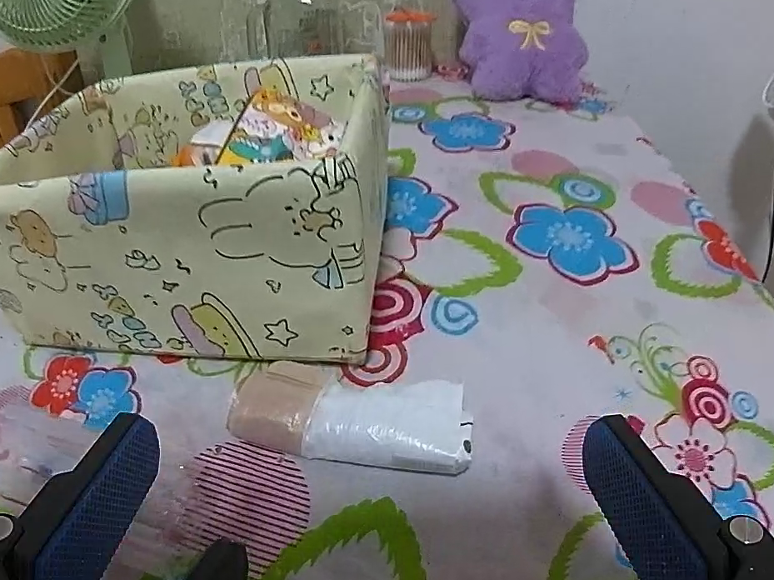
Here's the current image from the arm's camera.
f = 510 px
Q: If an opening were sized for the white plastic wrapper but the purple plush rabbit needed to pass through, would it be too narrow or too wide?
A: too narrow
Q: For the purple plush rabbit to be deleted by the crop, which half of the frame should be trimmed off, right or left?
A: right
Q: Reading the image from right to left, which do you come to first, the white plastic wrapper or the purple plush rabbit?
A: the purple plush rabbit
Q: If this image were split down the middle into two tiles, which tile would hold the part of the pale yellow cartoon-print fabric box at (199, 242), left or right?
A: left
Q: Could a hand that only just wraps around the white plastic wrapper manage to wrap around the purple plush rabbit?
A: no
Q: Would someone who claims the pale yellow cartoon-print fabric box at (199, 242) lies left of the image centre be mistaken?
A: no
